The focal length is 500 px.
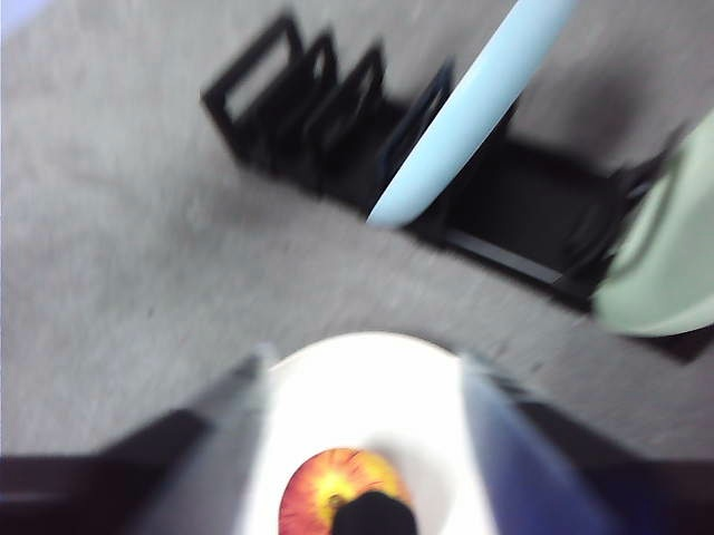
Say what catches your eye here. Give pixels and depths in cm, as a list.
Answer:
- plate (368, 385): 33.9 cm
- apple (336, 503): 25.5 cm

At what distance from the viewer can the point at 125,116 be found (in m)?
0.534

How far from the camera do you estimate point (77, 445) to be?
36.4cm

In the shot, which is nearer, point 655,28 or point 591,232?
point 591,232

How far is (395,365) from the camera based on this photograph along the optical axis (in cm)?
33.6

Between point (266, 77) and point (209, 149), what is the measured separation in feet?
0.333

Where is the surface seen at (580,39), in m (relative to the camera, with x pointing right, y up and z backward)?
(0.201, 0.213, -0.474)

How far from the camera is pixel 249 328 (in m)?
0.386

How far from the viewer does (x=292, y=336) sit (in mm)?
377

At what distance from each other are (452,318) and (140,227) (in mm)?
290

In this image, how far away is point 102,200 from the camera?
479 millimetres

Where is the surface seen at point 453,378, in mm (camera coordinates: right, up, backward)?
(55, -71, -318)

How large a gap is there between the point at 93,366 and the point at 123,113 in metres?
0.285

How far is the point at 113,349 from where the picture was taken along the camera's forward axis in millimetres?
397

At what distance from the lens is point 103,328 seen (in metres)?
0.408

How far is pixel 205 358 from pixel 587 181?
32.0 cm

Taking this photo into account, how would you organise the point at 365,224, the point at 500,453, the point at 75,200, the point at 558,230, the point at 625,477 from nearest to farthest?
the point at 625,477 → the point at 500,453 → the point at 558,230 → the point at 365,224 → the point at 75,200

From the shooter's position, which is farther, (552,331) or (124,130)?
(124,130)
